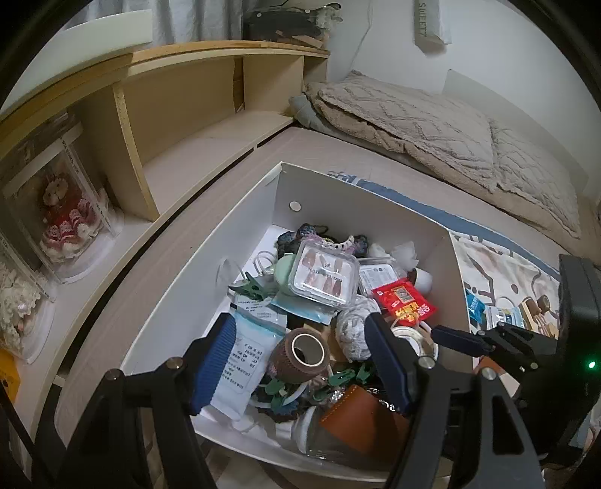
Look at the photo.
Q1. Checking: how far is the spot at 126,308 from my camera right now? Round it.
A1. It's 26 cm away.

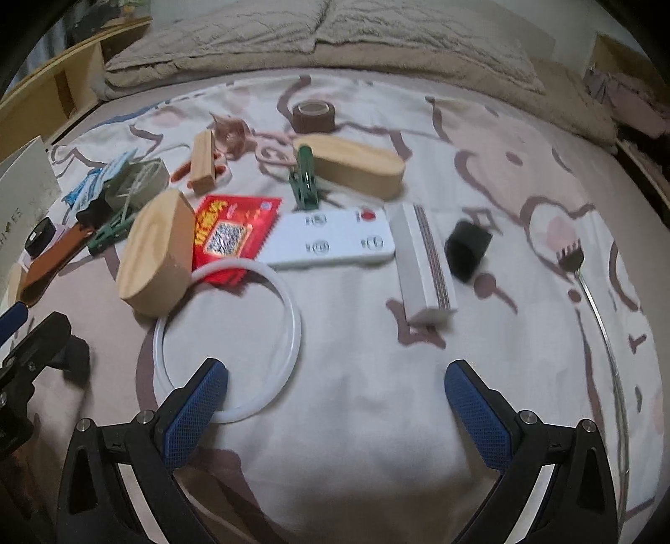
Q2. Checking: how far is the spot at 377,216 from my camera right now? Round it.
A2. It's 15 cm away.

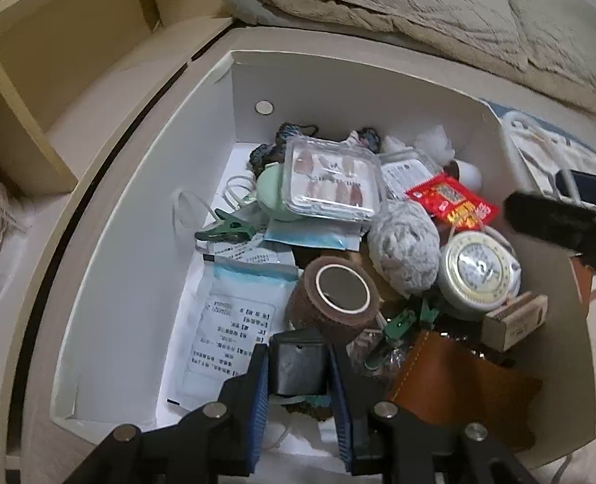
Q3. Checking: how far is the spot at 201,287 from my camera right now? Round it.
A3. It's 18 cm away.

